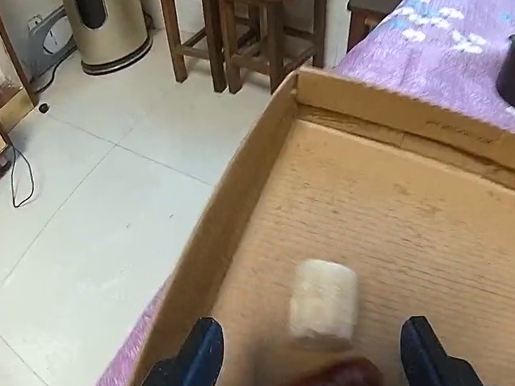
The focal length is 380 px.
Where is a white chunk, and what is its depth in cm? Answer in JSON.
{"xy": [324, 293], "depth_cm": 14.3}
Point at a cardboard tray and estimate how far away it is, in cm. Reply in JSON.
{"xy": [461, 223], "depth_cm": 20.2}
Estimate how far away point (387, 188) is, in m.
0.208
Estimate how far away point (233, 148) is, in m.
1.269
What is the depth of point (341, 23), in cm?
134.2
